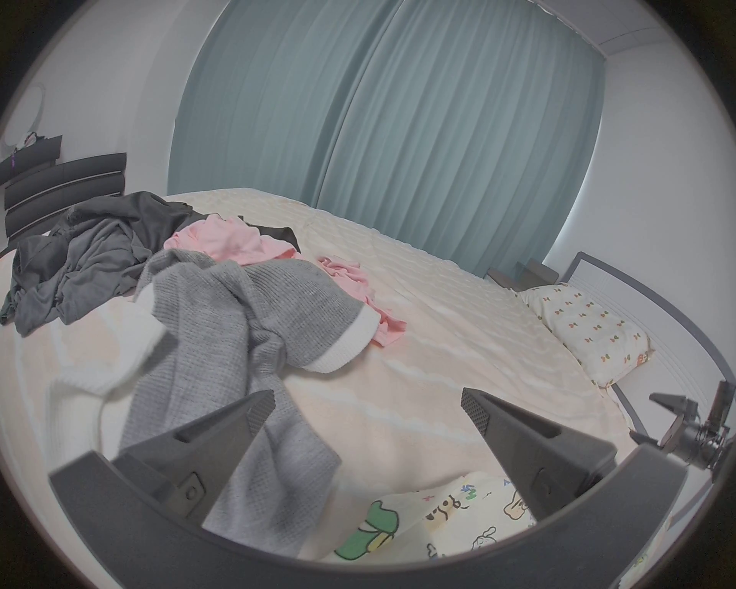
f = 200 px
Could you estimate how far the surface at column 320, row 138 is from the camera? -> I'd say 1.015 m.
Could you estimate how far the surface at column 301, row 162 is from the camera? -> I'd say 1.091 m.
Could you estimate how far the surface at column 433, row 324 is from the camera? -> I'd say 0.352 m.
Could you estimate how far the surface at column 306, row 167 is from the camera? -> I'd say 1.102 m.
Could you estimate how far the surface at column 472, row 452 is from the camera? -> I'd say 0.159 m.
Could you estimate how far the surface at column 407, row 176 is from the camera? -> I'd say 1.072 m.
